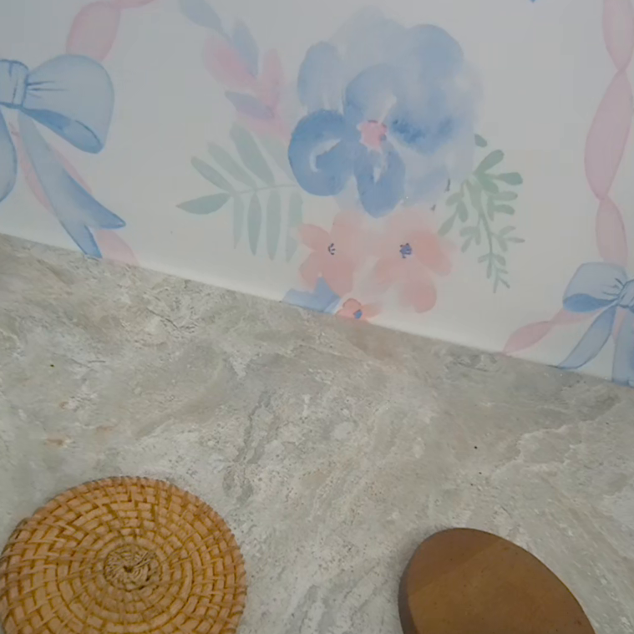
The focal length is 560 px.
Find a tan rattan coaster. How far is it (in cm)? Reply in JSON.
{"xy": [121, 576], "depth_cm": 25.4}
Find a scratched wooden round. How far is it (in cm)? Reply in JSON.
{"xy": [499, 631], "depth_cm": 28.3}
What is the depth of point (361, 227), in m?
0.491
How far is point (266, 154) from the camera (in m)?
0.451
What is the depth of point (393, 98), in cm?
43.5
